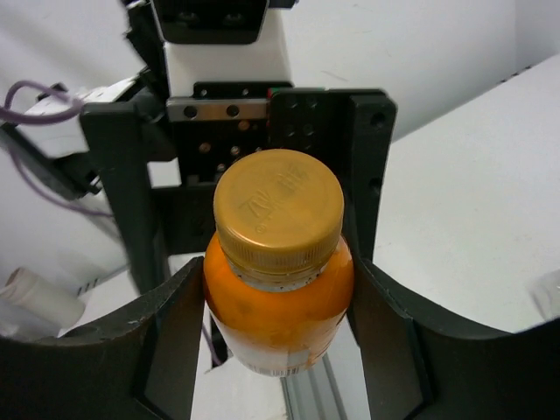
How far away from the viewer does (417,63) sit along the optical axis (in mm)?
796

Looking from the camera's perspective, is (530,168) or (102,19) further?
(102,19)

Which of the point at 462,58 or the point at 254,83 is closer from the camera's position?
the point at 254,83

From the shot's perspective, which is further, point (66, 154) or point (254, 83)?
point (66, 154)

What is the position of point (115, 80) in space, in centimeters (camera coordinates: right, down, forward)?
(-36.2, -28.3, 73.0)

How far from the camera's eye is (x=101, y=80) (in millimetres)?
727

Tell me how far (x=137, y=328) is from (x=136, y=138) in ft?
0.320

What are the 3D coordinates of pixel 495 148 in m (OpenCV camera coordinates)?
(0.402, -0.122, 0.647)

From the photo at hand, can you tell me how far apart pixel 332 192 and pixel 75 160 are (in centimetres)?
46.1

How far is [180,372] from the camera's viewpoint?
103 millimetres

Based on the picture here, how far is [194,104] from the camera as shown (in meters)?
0.161

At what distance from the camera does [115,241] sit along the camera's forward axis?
0.973 m

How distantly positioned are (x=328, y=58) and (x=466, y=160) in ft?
1.188

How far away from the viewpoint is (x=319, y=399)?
0.487 m

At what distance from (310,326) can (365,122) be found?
0.338 feet

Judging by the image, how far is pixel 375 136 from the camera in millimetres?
174

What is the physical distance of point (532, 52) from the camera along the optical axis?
797mm

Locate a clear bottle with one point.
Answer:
(34,301)
